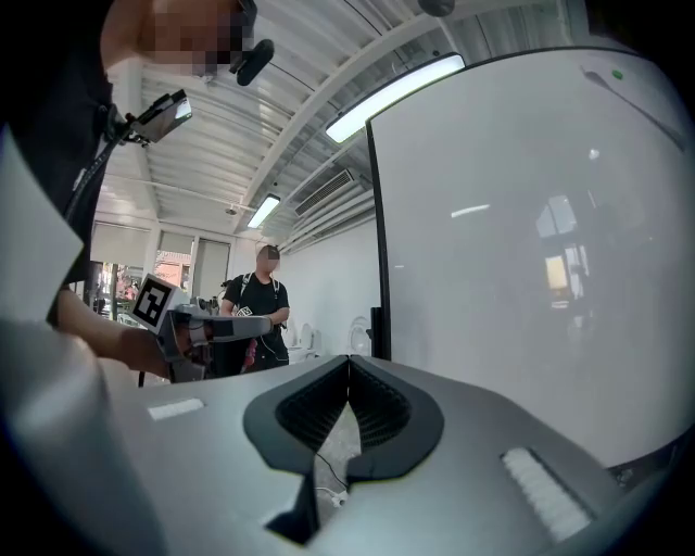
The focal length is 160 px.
1. Is the surface at 234,326 nearer than 0.13 m to the camera or not? Answer in JSON.
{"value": false}
2. camera-to-surface at 405,228 minus camera-to-surface at 472,326 (m)? No need to be exact. Answer in JSON.
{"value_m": 0.1}
3. Quick one: depth of the surface at 330,219 (m)? No need to be exact. Answer in JSON.
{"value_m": 2.6}
